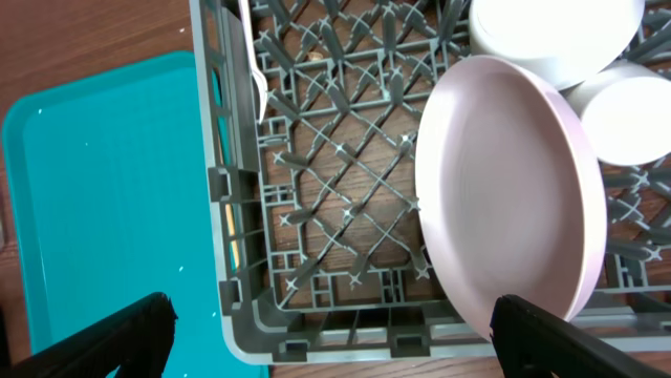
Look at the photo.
<question>How far back from the lens is the spot at pixel x=287, y=61?
A) 34.2 cm
B) 57.2 cm
C) 12.2 cm
D) 20.4 cm</question>
<answer>A) 34.2 cm</answer>
<question>The spot at pixel x=433, y=18 is how far from the camera?
A) 133.4 cm
B) 34.3 cm
C) 67.7 cm
D) 263.1 cm</question>
<answer>B) 34.3 cm</answer>
<question>Tell me which of the spot at pixel x=51, y=211 and the spot at pixel x=498, y=112 sits nearer to the lens.
A) the spot at pixel x=498, y=112
B) the spot at pixel x=51, y=211</question>
<answer>A) the spot at pixel x=498, y=112</answer>
<question>Work out how far the spot at pixel x=542, y=287 is from the camera's viewpoint.
A) 7.5 cm
B) 4.7 cm
C) 12.0 cm
D) 19.1 cm</question>
<answer>D) 19.1 cm</answer>
<question>Determine the distance from the spot at pixel x=654, y=98 to the spot at pixel x=498, y=112.
A) 38.5 cm
B) 9.2 cm
C) 4.5 cm
D) 18.8 cm</question>
<answer>B) 9.2 cm</answer>
<question>Can you tell how far the spot at pixel x=654, y=98 is from the camera?
A) 20.8 cm
B) 4.3 cm
C) 12.3 cm
D) 7.3 cm</question>
<answer>A) 20.8 cm</answer>
